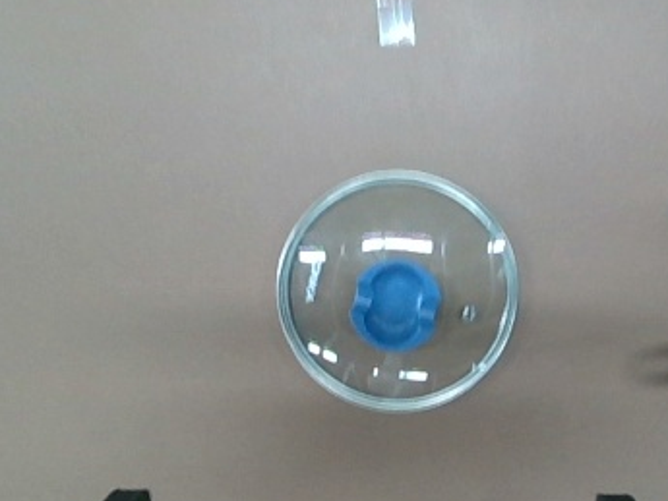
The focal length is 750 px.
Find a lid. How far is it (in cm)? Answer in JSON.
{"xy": [397, 316], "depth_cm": 51.6}
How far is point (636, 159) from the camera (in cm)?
53.5
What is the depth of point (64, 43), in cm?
52.3
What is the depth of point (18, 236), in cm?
54.1
